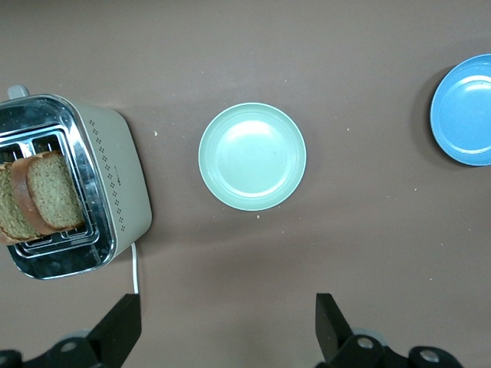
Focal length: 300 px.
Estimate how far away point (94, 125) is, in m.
0.424
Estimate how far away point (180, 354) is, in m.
0.629
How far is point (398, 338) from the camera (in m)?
0.620
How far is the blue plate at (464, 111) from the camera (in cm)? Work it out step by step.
Real size ≈ 17.3 cm
Opposite edges: (459, 64), (459, 162)
Apparent size = 162 - 64 = 98 px
Distance from the camera = focal length · real size / apparent size = 300 · 17.3 / 98 = 53.0 cm
